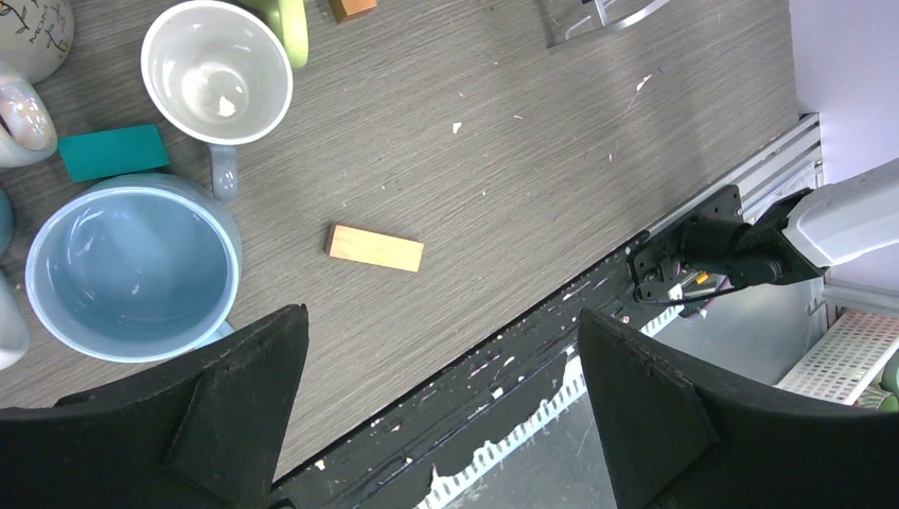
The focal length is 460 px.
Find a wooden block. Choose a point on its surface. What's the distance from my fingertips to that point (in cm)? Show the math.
Where the fingertips would meet: pixel (441, 312), depth: about 14.9 cm
Wooden block: pixel (364, 246), depth: about 35.5 cm
Ahead = object depth - fingertip depth = 35.5 - 14.9 = 20.6 cm
Right of the fingertips: about -6.3 cm
Down from the fingertips: about -2.6 cm
Distance = sqrt(ahead^2 + right^2 + down^2) = sqrt(20.6^2 + (-6.3)^2 + (-2.6)^2) = 21.7 cm
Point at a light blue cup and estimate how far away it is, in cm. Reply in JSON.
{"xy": [133, 267], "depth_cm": 29.2}
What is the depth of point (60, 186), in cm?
27.3
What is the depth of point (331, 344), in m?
0.371
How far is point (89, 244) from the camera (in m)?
0.275
